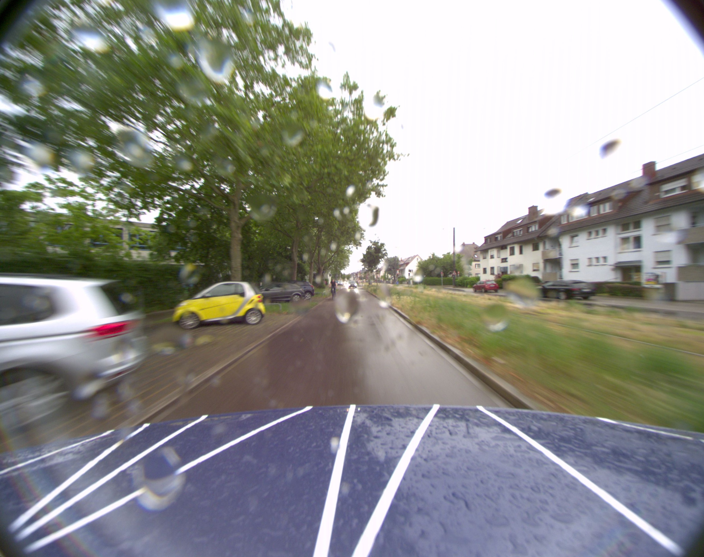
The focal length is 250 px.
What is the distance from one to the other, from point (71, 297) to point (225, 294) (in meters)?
5.41

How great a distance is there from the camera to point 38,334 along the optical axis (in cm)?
262

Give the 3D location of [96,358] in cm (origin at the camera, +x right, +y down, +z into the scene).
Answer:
(-298, 90, 287)

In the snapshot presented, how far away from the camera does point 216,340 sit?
694cm

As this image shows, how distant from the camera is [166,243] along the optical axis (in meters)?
15.3

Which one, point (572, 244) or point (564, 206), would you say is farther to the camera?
point (564, 206)

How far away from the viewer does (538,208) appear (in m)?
37.4

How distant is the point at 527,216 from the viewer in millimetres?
42468

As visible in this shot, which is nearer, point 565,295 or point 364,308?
point 364,308

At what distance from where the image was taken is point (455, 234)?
1835 inches

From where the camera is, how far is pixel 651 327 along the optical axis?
8710 mm

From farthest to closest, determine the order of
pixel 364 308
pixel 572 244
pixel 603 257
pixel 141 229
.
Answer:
pixel 572 244
pixel 603 257
pixel 141 229
pixel 364 308

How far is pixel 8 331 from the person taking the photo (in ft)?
8.19

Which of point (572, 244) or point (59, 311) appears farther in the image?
point (572, 244)

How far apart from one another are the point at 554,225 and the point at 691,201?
13.7 m

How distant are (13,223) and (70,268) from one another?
952cm

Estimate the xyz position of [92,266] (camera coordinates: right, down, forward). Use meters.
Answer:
(-9.15, -0.53, 8.65)

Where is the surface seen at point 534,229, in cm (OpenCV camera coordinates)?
(2535, -713, 3454)

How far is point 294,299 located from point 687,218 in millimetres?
29603

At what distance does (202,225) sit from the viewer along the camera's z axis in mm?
18718

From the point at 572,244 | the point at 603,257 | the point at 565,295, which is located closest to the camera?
the point at 565,295

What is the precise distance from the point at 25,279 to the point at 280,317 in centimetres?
735

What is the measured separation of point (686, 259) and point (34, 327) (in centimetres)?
3262
